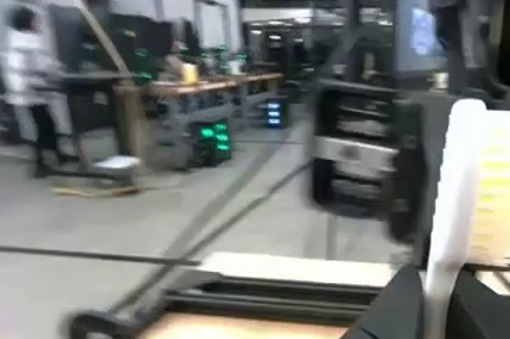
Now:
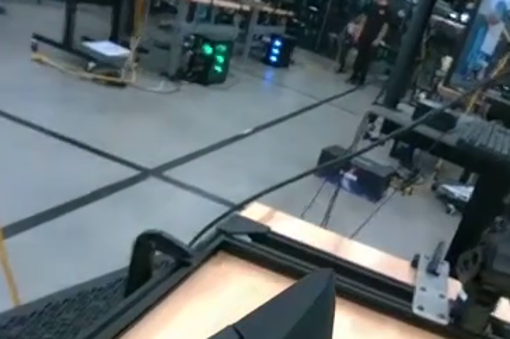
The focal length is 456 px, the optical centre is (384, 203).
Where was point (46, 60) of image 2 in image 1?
[68, 191]
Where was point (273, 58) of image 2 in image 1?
[274, 120]
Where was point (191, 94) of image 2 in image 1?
[203, 178]
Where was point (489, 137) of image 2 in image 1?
hidden
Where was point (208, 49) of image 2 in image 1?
[207, 132]
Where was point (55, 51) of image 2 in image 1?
[73, 180]
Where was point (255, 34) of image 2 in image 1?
[250, 104]
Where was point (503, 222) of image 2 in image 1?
moved
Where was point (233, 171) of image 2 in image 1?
[255, 237]
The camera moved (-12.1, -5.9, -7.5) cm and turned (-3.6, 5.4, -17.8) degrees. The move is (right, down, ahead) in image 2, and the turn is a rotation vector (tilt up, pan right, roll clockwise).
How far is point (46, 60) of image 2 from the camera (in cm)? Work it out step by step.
Match in image 1: (68, 191)
Lens distortion: small
Without the rotation = (68, 191) rotated by (3.6, -5.4, 17.8) degrees = (22, 49)
Disparity in x = 22 - 46 = -24 px
Pixels from centre = 22 - 384 = -362 px
Depth = (focal length × move right - pixels from centre × move ahead) / disparity = (456 × (-12.1) - (-362) × (-7.5)) / (-24) = (-5517.6 - 2715) / (-24) = -8232.6 / (-24) = 343.0 cm
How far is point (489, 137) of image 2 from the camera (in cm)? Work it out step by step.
Match in image 1: hidden, so can't triangulate
Estimated depth ≈ 119.5 cm
